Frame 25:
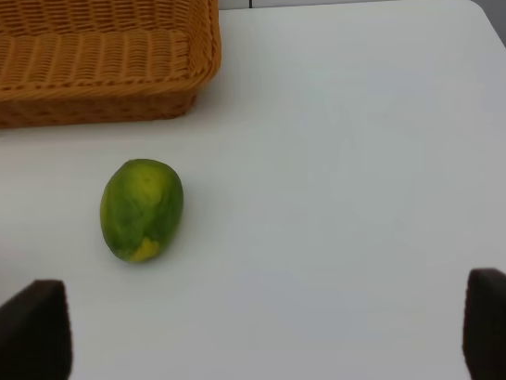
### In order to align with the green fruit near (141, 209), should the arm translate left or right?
left

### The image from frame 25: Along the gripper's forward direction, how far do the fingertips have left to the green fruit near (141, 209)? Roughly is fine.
about 26 centimeters

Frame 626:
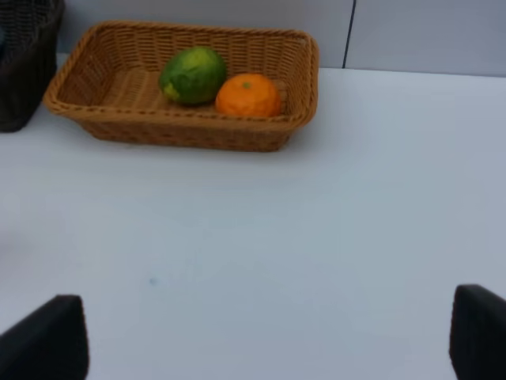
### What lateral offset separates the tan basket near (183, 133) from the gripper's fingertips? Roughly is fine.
8 centimeters left

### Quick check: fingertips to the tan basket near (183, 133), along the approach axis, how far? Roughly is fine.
about 42 centimeters

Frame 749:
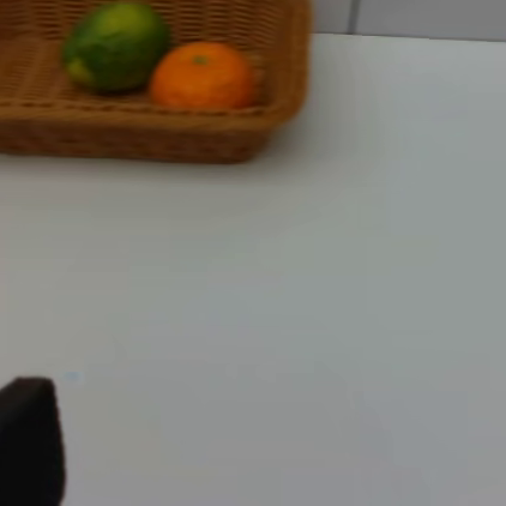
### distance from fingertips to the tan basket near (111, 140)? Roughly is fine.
about 44 centimeters

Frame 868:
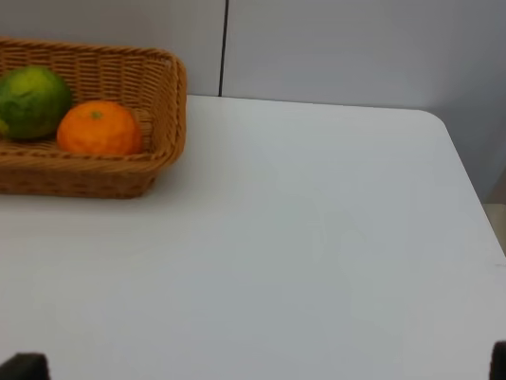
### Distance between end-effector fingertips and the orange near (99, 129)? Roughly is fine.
about 43 centimeters

